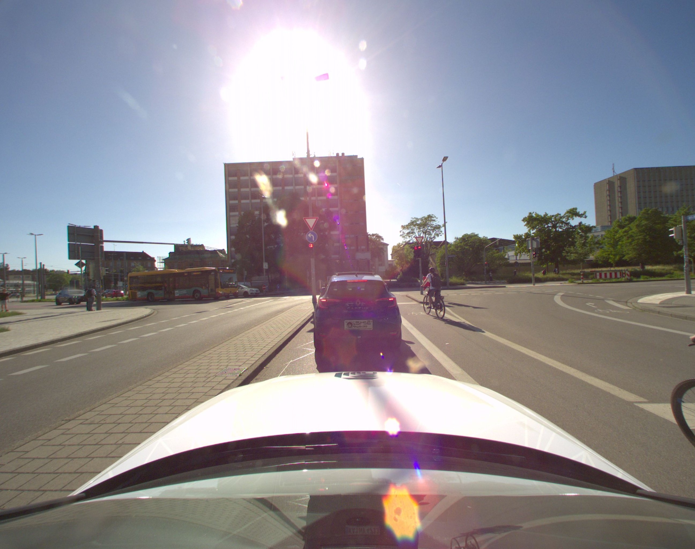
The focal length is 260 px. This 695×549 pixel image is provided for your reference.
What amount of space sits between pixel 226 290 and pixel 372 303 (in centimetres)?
2306

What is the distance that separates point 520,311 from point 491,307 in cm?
124

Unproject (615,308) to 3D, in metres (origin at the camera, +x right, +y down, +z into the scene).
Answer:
(10.01, 1.33, 9.91)

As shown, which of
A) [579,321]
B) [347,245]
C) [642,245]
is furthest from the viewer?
[347,245]

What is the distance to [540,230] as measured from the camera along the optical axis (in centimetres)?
4426

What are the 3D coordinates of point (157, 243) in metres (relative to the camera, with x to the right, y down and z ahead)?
(-17.73, -2.62, 23.66)

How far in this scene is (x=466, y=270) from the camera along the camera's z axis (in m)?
46.4

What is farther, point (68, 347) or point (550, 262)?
point (550, 262)

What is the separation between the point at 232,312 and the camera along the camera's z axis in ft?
40.4

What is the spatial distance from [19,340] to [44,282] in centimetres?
7000

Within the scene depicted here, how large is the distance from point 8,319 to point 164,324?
1452cm

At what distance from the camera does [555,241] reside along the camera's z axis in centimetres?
4224

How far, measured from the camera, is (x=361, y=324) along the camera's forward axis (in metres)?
5.18

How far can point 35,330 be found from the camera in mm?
10074

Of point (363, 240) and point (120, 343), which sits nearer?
point (120, 343)

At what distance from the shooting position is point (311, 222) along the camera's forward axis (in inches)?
553

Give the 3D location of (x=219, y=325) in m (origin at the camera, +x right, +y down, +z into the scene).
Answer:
(-4.47, 1.74, 8.78)

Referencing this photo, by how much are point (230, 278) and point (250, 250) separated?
2629 centimetres

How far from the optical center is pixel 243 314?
37.6 feet

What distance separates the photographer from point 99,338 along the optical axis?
303 inches

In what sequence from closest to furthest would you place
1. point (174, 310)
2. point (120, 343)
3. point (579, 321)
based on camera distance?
1. point (120, 343)
2. point (579, 321)
3. point (174, 310)

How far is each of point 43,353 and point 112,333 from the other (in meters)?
2.42

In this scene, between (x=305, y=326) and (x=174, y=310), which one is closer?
(x=305, y=326)
